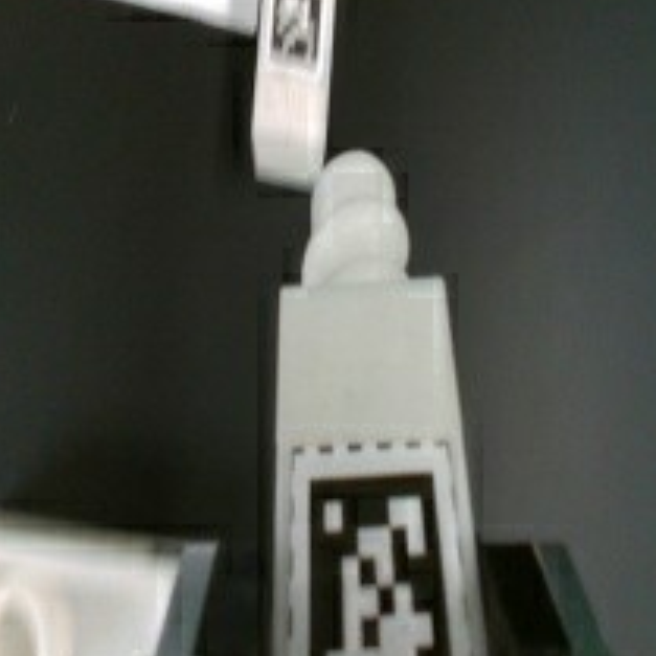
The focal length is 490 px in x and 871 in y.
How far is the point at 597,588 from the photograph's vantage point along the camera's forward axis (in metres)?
0.229

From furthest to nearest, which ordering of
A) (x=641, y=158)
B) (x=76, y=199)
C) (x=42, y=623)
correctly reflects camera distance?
(x=641, y=158)
(x=76, y=199)
(x=42, y=623)

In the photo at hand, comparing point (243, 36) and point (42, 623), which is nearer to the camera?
point (42, 623)

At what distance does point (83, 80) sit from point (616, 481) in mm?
270

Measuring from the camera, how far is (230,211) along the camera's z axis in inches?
9.02

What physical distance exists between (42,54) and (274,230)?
0.114 meters

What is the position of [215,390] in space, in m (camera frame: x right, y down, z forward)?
(-0.050, 0.016, 0.222)

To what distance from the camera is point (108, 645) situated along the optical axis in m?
0.206

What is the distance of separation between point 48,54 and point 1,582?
0.130 metres

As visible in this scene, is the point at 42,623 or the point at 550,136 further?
the point at 550,136

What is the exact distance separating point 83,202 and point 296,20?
106 millimetres

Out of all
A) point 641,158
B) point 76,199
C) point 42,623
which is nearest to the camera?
point 42,623

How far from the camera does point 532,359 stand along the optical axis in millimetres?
236

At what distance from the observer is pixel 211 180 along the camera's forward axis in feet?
0.753

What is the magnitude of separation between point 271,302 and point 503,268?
11.2 cm

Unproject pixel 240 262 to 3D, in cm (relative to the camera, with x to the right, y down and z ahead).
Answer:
(-4.0, -1.7, 22.7)

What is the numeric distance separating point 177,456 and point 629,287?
22.0cm

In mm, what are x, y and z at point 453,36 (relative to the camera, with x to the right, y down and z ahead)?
(63, -82, 247)

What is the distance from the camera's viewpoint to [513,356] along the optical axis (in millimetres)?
235

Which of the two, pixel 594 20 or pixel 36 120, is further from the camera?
pixel 594 20

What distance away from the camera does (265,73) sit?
0.205 meters

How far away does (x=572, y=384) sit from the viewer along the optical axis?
9.31 inches

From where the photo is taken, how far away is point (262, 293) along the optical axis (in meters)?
0.227
